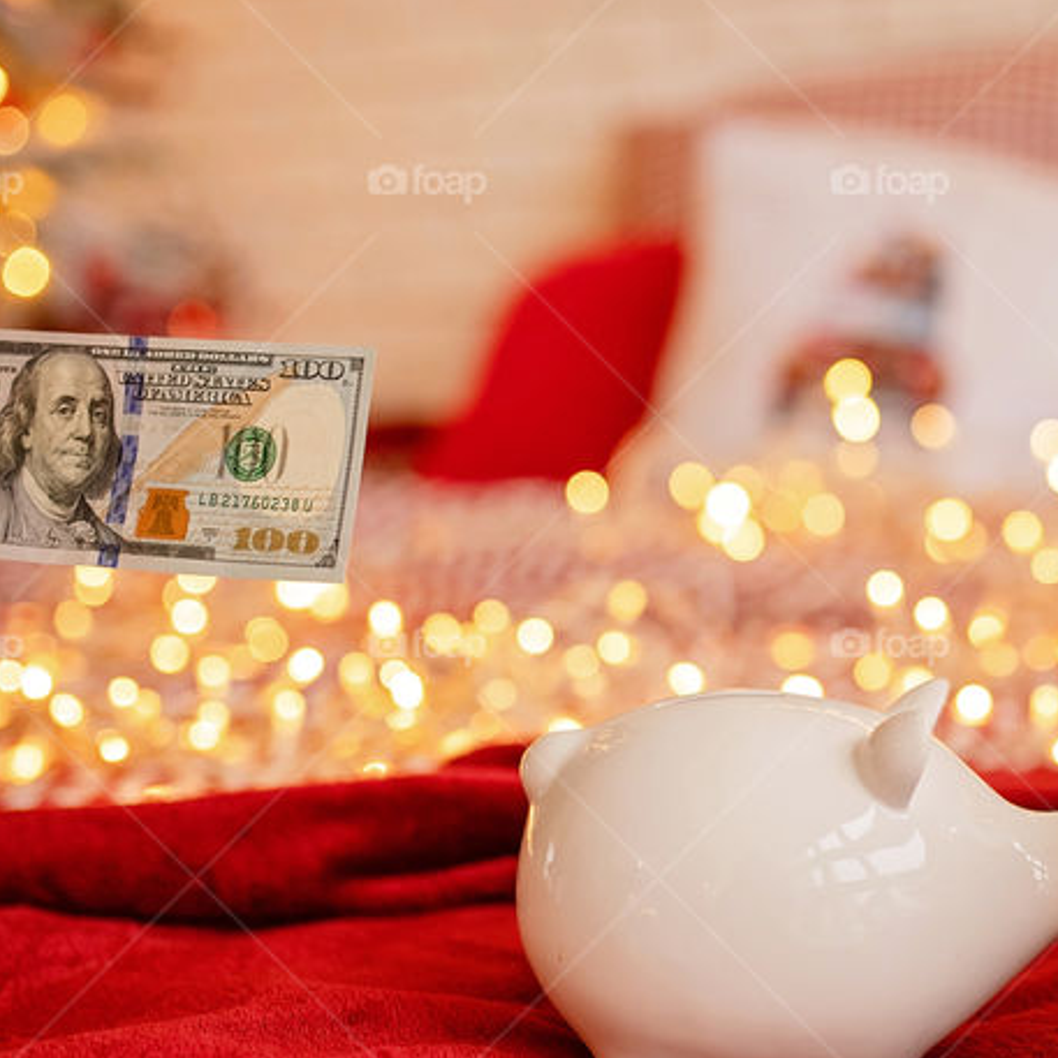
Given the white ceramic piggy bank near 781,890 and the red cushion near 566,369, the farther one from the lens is the red cushion.
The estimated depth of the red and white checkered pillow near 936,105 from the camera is 1.56 metres.
